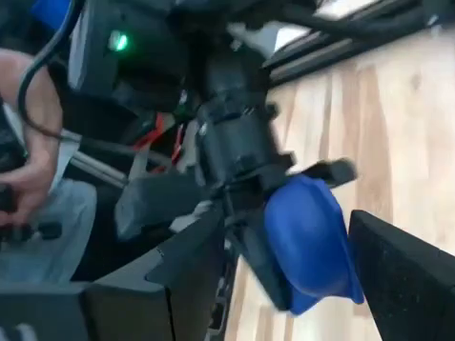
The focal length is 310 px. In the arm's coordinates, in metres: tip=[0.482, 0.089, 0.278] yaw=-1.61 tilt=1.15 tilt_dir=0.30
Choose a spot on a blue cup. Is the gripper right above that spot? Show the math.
Blue cup: at (308, 240)
Going straight down, the gripper lands at: (296, 228)
Gap right in the picture ≈ 0.002 m
Gap up in the picture ≈ -0.005 m
Picture right, in the arm's axes = (cos(yaw), sin(yaw)) = (cos(-1.61), sin(-1.61)) = (-0.039, -0.999)
Picture up, in the arm's axes = (-sin(yaw), cos(yaw)) = (0.999, -0.039)
Move = gap right × picture right + gap up × picture up = 0.002 × (-0.039, -0.999) + (-0.005) × (0.999, -0.039) = (-0.005, -0.002) m
New position = tip + move = (0.482, 0.089) + (-0.005, -0.002) = (0.477, 0.087) m
Distance to move = √((-0.005)² + (-0.002)²) = 0.005 m
Lined up (within 0.02 m)? 0.005 < 0.02, so yes
